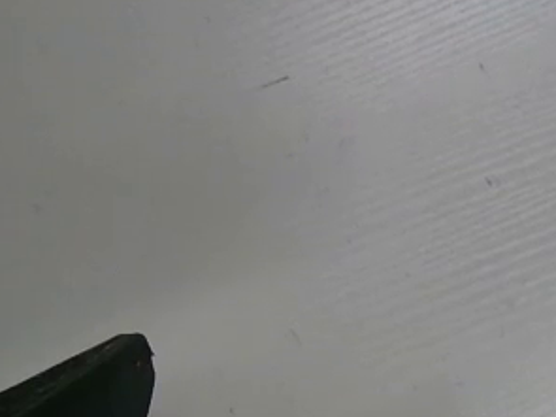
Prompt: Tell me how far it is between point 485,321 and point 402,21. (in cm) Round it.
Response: 11 cm.

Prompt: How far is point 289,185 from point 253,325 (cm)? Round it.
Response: 5 cm.

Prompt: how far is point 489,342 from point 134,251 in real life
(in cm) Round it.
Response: 13 cm.

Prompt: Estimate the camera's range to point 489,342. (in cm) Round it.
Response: 26 cm.

